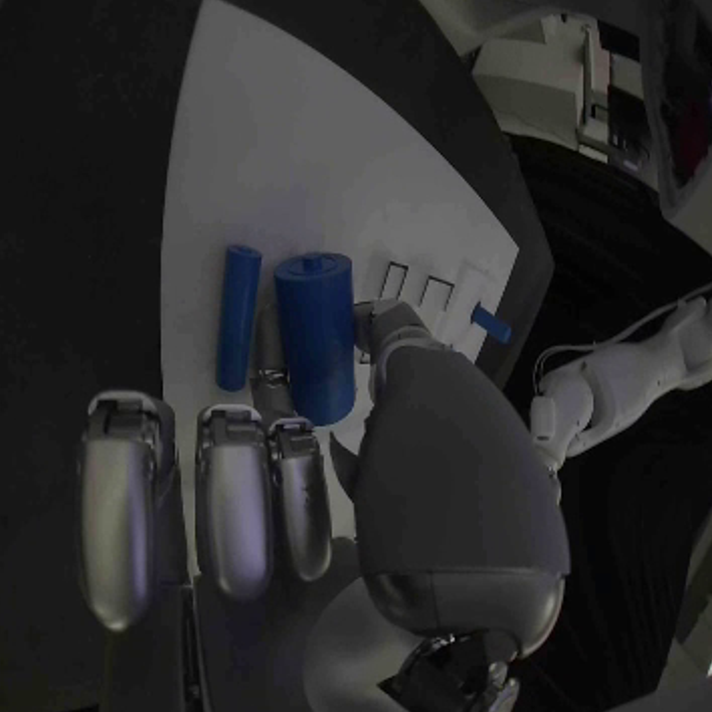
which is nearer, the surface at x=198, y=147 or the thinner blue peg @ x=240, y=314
surface at x=198, y=147
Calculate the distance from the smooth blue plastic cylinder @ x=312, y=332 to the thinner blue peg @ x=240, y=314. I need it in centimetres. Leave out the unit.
3.1
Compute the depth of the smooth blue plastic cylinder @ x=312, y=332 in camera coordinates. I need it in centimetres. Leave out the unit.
11.0
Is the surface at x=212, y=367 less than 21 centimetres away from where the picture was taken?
yes
